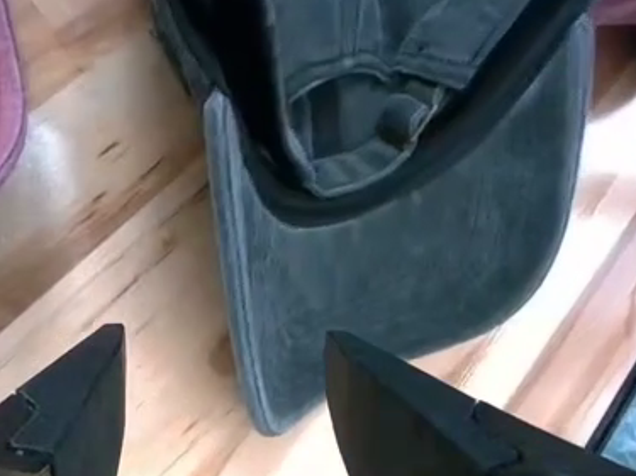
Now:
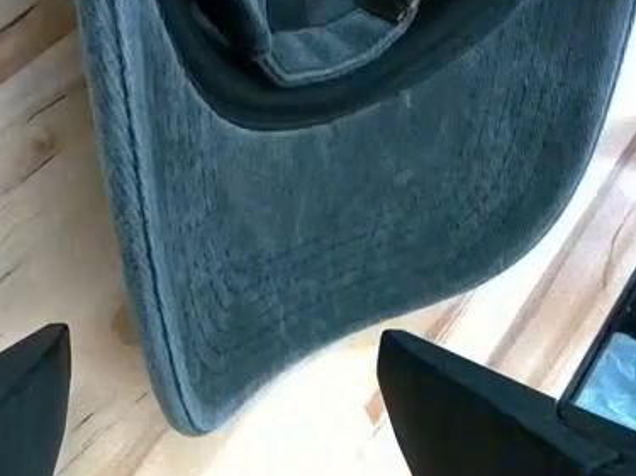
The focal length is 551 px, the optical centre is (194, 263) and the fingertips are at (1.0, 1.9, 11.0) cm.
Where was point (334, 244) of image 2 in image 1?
[367, 303]
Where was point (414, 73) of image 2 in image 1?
[421, 179]
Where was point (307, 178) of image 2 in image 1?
[344, 257]
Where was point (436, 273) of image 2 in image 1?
[450, 322]
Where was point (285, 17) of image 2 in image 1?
[325, 147]
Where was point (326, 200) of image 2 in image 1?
[359, 271]
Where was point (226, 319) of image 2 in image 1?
[288, 356]
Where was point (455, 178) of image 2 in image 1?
[459, 252]
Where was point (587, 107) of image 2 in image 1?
[556, 197]
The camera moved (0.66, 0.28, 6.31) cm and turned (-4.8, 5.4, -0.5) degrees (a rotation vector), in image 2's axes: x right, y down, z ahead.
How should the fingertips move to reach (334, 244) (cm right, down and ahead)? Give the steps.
In image 1: (367, 303)
Lens distortion: small
Without the rotation = (367, 303) rotated by (4.8, -5.4, 0.5) degrees = (311, 258)
Shift in x = 311 - 334 = -23 px
Pixels from centre = 311 - 194 = 117 px
Depth = (focal length · move right - pixels from centre · move ahead) / shift = (551 · 0.66 - 117 · 6.31) / (-23) = (363.66 - 738.27) / (-23) = -374.61 / (-23) = 16.3 cm
Right of the camera = (x - centre x) · depth / focal length = (334 - 194) · 16.3 / 551 = 4.1 cm
Down from the camera = (y - centre y) · depth / focal length = (244 - 263) · 16.3 / 551 = -0.6 cm
Offset = (right, down, depth) - fingertips = (4.1, -0.6, 16.3) - (1.0, 1.9, 11.0) = (3.1, -2.5, 5.3) cm
Is that point where the fingertips would close? no
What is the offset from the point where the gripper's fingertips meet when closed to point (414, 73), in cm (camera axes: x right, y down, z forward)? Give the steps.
In image 1: (421, 179)
Lens distortion: small
Without the rotation = (421, 179) rotated by (4.8, -5.4, 0.5) degrees = (366, 136)
Shift in y = 136 - 73 = 63 px
Pixels from centre = 136 - 263 = -127 px
Depth = (focal length · move down - pixels from centre · move ahead) / shift = (551 · 0.28 - (-127) · 6.31) / 63 = (154.28 - (-801.37)) / 63 = 955.65 / 63 = 15.2 cm
Right of the camera = (x - centre x) · depth / focal length = (414 - 194) · 15.2 / 551 = 6.1 cm
Down from the camera = (y - centre y) · depth / focal length = (73 - 263) · 15.2 / 551 = -5.2 cm
Offset = (right, down, depth) - fingertips = (6.1, -5.2, 15.2) - (1.0, 1.9, 11.0) = (5.1, -7.1, 4.2) cm
Is that point where the fingertips would close? no
